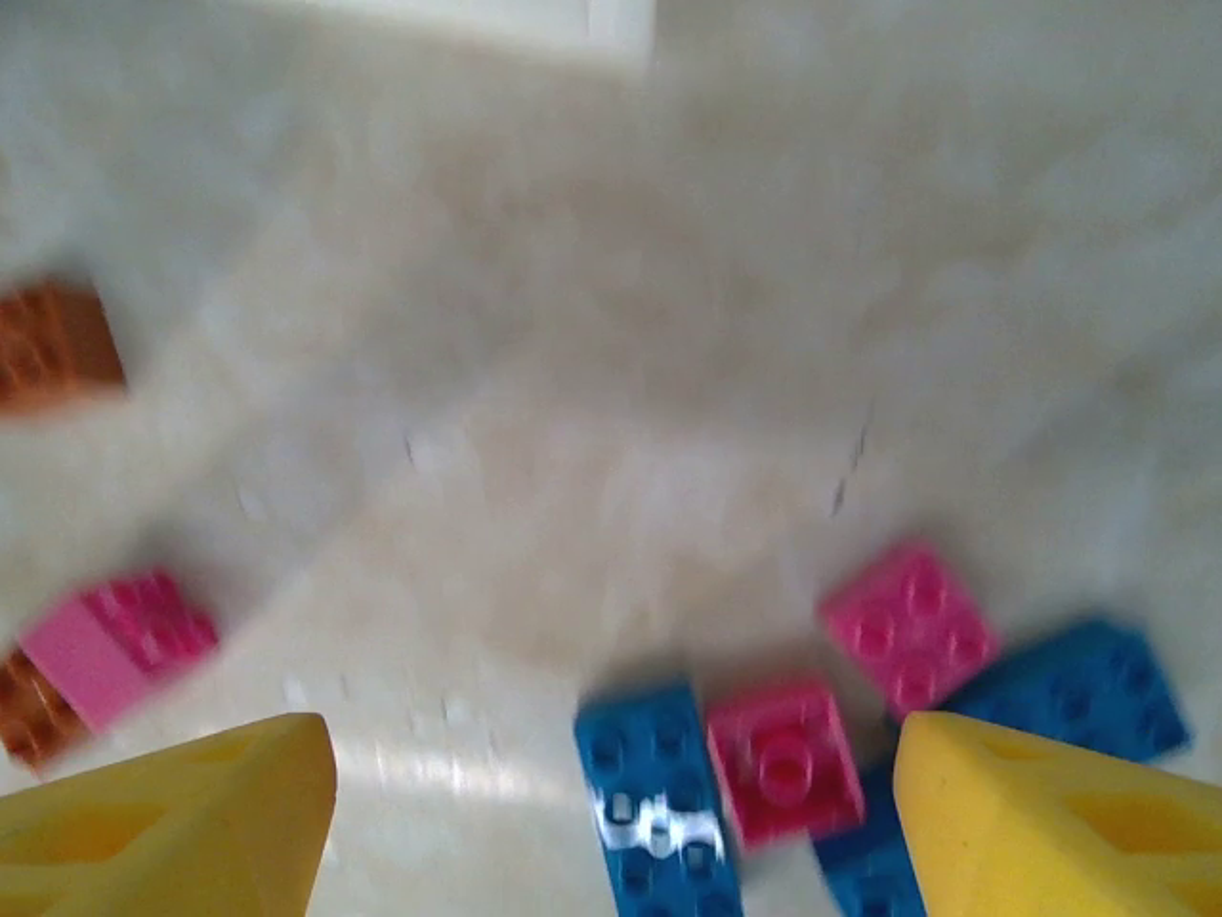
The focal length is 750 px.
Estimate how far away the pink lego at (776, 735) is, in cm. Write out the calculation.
Actual span ~ 3.8 cm
Opposite edges: (760, 682), (806, 832)
Apparent span = sqrt((806 - 760)**2 + (832 - 682)**2) = 157 px
Depth = focal length * actual span / apparent span = 750 * 3.8 / 157 = 18.2 cm
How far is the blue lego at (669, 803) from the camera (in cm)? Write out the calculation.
Actual span ~ 3.2 cm
Opposite edges: (596, 821), (719, 792)
Apparent span = sqrt((719 - 596)**2 + (821 - 792)**2) = 126 px
Depth = focal length * actual span / apparent span = 750 * 3.2 / 126 = 19.0 cm
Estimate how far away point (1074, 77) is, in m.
0.20
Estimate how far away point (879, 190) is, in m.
0.20
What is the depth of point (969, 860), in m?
0.08
